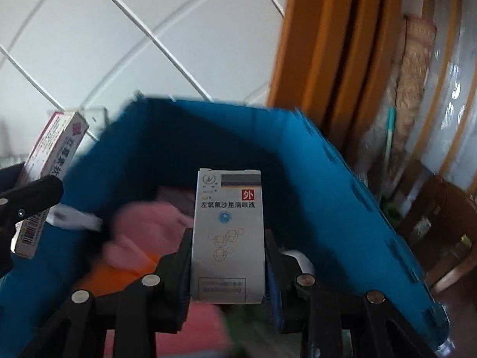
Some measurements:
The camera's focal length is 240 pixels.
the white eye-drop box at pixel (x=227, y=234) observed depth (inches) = 4
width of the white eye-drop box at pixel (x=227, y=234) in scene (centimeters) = 3
